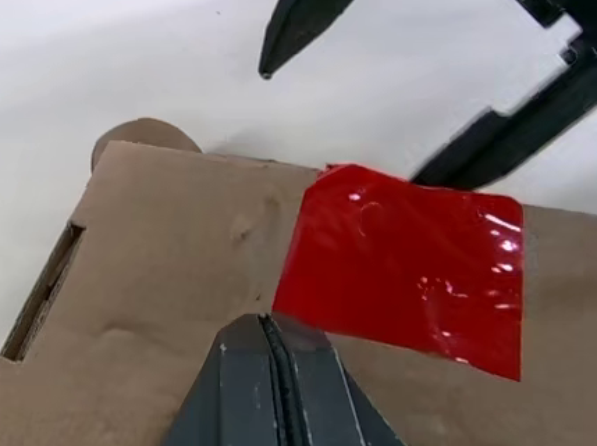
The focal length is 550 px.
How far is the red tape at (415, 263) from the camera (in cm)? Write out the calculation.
True size ~ 4.7 cm
Opposite edges: (293, 232), (522, 291)
Apparent size = sqrt((522 - 293)**2 + (291 - 232)**2) = 236 px
Depth = focal length * true size / apparent size = 550 * 4.7 / 236 = 11.0 cm
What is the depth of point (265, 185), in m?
0.125
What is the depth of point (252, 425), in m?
0.064
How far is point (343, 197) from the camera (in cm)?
12.0
